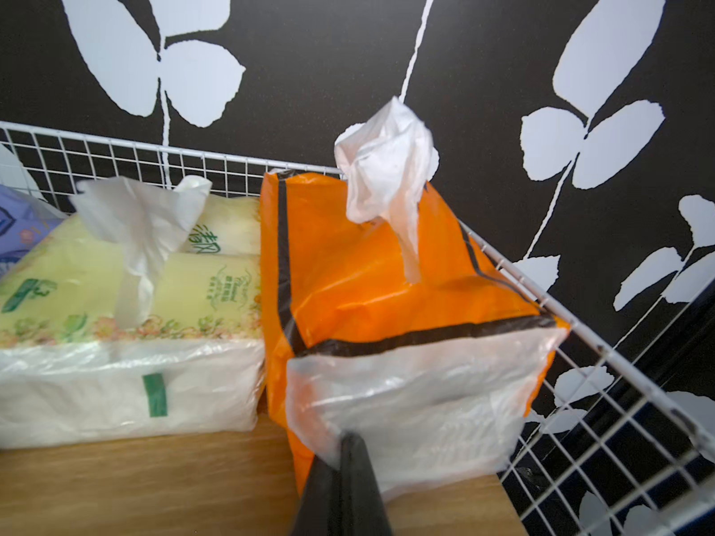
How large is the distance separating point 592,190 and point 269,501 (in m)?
0.41

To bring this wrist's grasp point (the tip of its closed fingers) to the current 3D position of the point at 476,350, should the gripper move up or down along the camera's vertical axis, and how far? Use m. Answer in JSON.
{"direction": "up", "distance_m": 0.031}

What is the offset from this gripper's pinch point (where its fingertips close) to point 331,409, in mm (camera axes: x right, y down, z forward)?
(-1, -18, -14)

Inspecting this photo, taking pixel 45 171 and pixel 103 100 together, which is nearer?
pixel 103 100

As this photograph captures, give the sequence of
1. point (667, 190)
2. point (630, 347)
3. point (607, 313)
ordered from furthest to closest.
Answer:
point (630, 347), point (607, 313), point (667, 190)

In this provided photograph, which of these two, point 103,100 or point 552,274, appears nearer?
point 103,100

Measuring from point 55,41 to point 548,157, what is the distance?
453 millimetres

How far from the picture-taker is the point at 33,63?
234 millimetres

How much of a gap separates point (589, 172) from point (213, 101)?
38.2cm

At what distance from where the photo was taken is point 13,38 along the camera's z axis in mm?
225

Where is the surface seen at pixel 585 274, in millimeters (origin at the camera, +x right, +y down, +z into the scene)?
(289, 8, 406)

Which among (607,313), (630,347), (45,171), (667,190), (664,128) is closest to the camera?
(45,171)

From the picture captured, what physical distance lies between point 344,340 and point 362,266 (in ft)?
0.09

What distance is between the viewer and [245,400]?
0.348 ft

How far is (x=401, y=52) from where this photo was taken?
263mm

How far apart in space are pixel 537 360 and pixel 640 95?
34.6 centimetres

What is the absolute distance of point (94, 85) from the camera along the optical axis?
0.25 metres

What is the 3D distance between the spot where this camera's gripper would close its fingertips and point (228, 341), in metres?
0.05

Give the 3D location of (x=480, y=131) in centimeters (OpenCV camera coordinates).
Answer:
(11.7, -12.3, 30.3)

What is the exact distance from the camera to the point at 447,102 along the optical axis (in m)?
0.29

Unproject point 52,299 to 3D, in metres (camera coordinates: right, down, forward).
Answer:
(-0.098, 0.009, 0.089)

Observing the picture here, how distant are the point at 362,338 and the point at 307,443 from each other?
3.0 cm

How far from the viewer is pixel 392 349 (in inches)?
3.22

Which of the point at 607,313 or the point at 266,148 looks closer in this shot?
the point at 266,148

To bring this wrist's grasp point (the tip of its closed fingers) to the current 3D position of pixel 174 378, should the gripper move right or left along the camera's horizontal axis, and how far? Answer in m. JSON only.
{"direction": "left", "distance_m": 0.053}

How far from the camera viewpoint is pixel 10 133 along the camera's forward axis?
255mm

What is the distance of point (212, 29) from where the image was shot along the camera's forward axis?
239 mm
